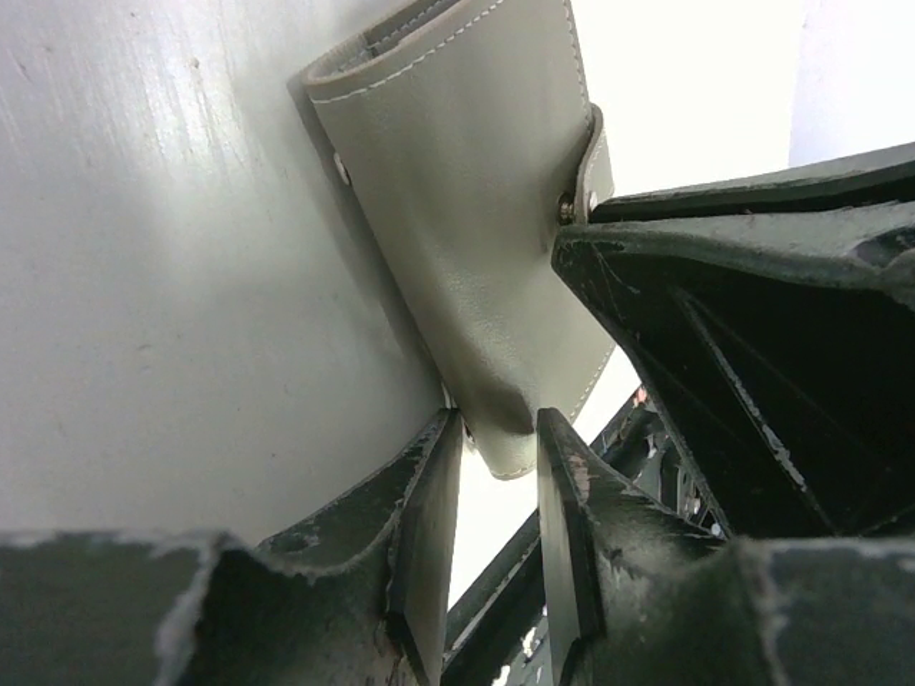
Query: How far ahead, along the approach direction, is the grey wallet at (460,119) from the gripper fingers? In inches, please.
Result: Approx. 1.1 inches
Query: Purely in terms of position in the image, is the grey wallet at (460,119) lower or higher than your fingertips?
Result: Higher
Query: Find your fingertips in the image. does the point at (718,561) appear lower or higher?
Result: Lower
